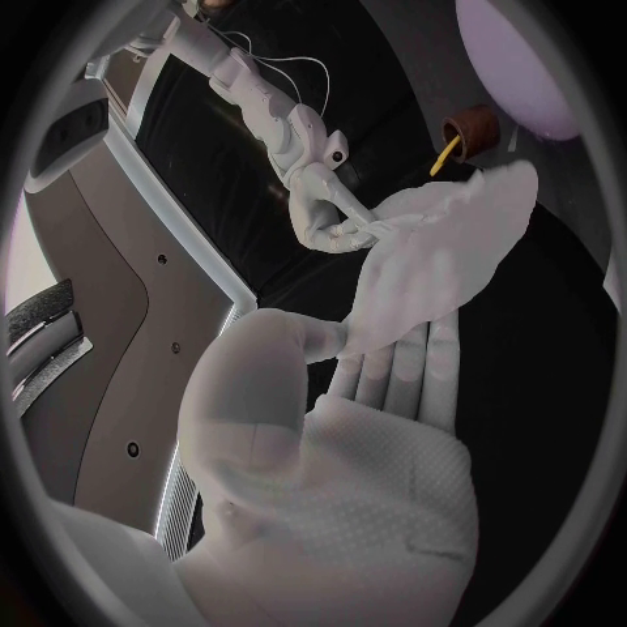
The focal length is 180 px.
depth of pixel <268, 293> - 146.7 cm.
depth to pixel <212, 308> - 117.2 cm.
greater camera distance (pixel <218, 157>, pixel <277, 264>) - Pixel <277, 264>.
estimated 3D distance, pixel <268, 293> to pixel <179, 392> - 91.5 cm.
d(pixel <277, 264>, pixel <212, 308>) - 56.6 cm.
